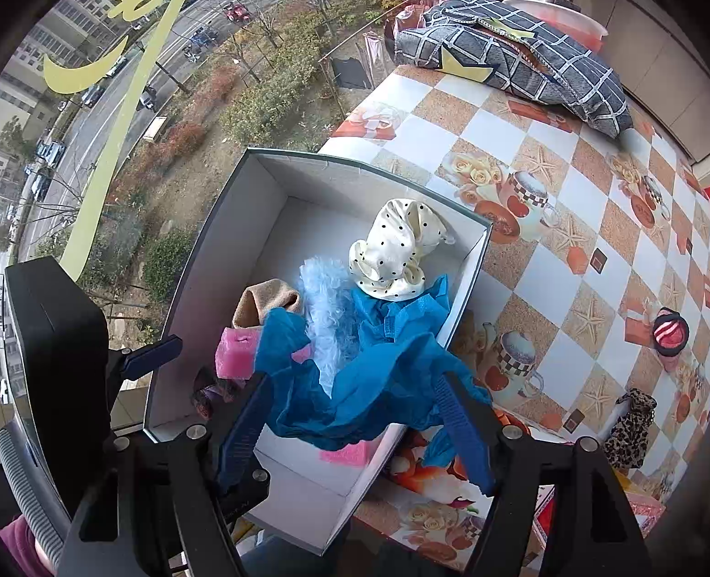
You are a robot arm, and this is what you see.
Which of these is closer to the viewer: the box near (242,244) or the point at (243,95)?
box near (242,244)
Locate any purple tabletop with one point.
Not in the image.
